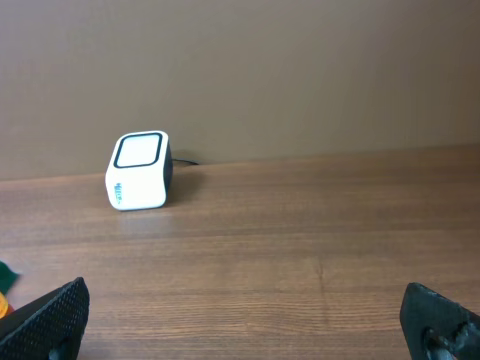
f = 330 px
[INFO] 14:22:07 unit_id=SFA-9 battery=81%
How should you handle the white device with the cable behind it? Gently, without tugging its cable.
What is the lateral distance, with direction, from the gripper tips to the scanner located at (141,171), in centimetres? About 15.8 cm to the left.
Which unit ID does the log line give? The log line gives the unit ID as SFA-9.
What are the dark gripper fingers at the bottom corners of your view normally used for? Grasping and holding objects.
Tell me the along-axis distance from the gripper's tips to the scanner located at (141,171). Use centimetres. Roughly 37.5 cm.
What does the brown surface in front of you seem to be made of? Wood, or a wood-look laminate.
